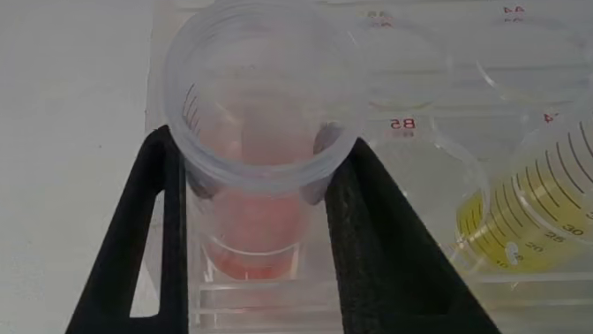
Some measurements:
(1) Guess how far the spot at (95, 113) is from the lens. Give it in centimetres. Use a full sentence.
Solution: The spot at (95, 113) lies at roughly 22.6 centimetres from the camera.
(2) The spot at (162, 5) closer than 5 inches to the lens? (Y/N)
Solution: N.
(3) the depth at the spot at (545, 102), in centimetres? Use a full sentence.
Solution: The camera sees the spot at (545, 102) at a depth of 24.6 centimetres.
